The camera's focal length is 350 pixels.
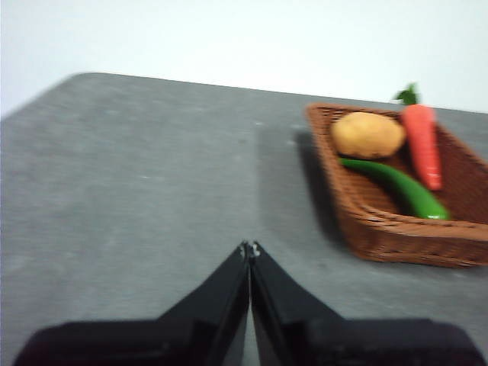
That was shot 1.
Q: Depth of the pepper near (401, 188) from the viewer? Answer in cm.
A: about 37.6 cm
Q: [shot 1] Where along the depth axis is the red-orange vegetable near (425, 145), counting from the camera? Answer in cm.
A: about 44.9 cm
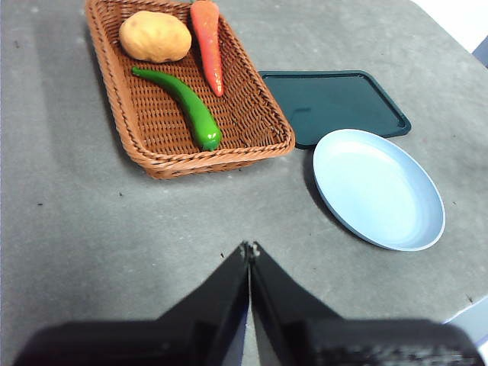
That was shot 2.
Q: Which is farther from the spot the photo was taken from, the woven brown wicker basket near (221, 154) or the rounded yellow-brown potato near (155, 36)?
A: the rounded yellow-brown potato
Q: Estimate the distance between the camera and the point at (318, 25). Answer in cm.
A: about 75.4 cm
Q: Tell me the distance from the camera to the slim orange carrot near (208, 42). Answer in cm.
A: about 47.9 cm
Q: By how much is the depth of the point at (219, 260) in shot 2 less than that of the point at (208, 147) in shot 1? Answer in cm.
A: 12.4 cm
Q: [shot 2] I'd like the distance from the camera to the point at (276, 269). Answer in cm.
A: about 10.5 cm
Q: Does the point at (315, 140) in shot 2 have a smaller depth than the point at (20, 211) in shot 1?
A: nope
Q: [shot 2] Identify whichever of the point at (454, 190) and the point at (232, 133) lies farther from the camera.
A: the point at (454, 190)
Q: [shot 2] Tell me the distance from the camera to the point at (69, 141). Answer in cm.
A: about 38.2 cm
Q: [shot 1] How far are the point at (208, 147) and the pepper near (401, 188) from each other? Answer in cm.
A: about 25.0 cm
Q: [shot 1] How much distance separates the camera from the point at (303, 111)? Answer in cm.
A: about 66.7 cm
